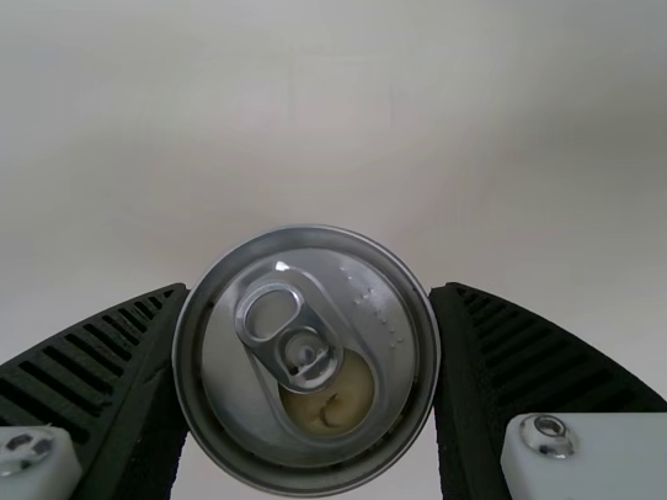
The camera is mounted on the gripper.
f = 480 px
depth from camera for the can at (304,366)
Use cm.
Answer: Approx. 10.1 cm.
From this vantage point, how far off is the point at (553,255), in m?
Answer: Approx. 0.291 m.
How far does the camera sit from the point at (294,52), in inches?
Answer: Approx. 12.2 in.
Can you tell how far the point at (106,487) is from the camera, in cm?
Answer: Approx. 7.0 cm.
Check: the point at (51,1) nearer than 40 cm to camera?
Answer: Yes.
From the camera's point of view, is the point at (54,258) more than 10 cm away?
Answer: Yes.
